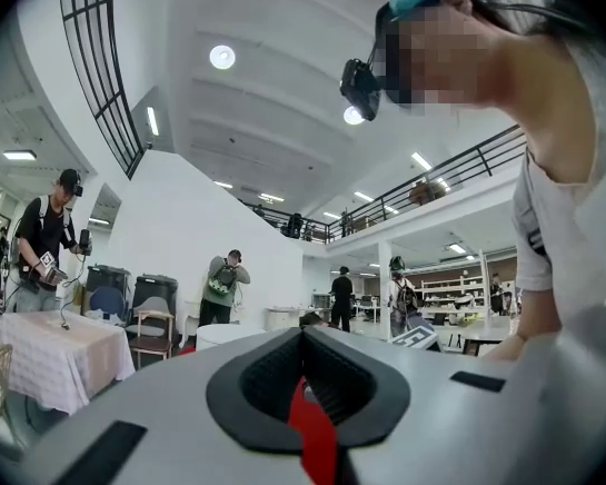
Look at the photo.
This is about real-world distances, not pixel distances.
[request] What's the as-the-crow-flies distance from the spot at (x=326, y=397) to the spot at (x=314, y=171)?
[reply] roughly 604 cm
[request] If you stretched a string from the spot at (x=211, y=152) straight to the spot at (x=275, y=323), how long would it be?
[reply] roughly 541 cm
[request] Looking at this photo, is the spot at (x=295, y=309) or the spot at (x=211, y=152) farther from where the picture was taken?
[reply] the spot at (x=211, y=152)
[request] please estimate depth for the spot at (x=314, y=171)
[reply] roughly 555 cm
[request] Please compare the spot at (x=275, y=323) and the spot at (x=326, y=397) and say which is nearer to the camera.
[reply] the spot at (x=326, y=397)
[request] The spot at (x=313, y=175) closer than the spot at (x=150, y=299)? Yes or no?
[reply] no
